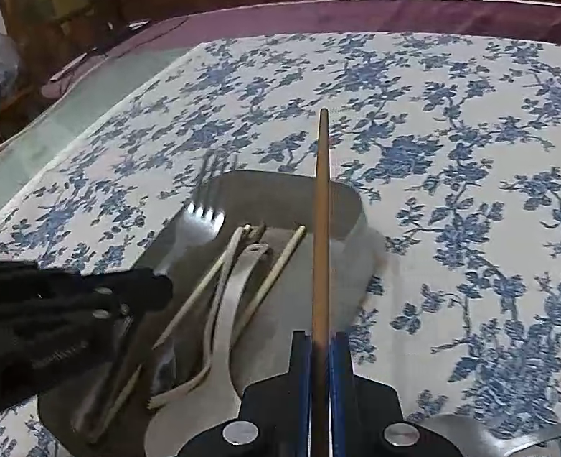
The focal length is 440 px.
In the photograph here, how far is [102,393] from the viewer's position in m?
0.245

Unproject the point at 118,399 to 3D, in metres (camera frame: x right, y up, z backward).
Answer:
(-0.104, -0.106, -0.250)

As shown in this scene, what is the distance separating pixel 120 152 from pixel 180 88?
156mm

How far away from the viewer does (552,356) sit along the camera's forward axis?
196 mm

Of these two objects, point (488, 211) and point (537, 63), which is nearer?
point (488, 211)

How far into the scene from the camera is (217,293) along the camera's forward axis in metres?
0.280

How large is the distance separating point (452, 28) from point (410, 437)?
3.026 feet

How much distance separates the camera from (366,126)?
1.321ft

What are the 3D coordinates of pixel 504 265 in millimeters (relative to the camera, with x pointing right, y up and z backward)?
(138, -23, -248)

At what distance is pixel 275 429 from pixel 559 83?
45.2 centimetres

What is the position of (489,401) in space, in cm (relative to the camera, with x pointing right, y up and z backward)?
(10.4, -8.7, -19.3)

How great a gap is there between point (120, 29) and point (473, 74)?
1720mm

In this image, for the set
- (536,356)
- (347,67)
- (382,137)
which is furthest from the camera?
(347,67)

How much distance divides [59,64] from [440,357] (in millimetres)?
1835

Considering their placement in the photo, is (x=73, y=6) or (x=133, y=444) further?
(x=73, y=6)

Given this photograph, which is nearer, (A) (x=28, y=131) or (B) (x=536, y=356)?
(B) (x=536, y=356)

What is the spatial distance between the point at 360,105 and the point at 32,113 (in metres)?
1.689

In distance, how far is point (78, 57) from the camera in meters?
1.553

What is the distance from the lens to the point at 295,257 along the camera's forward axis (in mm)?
302

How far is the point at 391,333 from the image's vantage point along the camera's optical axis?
24.1 cm

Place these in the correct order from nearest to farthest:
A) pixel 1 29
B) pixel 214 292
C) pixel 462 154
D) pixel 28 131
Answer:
pixel 214 292, pixel 462 154, pixel 28 131, pixel 1 29

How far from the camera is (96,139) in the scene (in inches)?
22.87

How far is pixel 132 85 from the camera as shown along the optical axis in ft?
2.335
